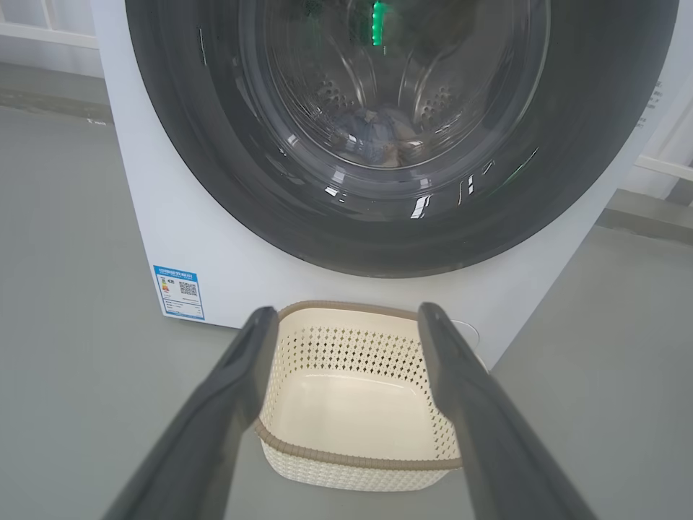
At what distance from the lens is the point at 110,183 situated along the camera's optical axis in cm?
83.6

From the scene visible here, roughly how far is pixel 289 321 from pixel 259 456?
0.169 metres

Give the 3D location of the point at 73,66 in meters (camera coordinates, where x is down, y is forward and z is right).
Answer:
(-0.595, 1.067, -0.841)

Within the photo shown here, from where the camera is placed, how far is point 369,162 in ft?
1.333

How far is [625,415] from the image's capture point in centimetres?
57.1

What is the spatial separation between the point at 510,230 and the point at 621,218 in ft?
3.517

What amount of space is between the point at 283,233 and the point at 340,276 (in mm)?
108

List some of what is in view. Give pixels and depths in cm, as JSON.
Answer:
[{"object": "washing machine", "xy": [199, 238], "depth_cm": 45.7}, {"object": "blue label", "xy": [179, 292], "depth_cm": 52.4}]

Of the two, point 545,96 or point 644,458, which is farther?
point 644,458

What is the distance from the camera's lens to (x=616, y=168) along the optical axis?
1.161 feet

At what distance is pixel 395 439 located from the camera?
48.7 cm

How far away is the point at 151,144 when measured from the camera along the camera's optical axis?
0.381m

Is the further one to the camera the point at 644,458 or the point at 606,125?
the point at 644,458

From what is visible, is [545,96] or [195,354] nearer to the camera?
[545,96]

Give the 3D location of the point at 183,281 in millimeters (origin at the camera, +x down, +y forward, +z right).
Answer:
(32, 508, -230)

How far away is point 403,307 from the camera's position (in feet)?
1.661

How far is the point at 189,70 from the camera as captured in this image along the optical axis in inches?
12.32

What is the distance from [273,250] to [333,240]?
3.73 inches
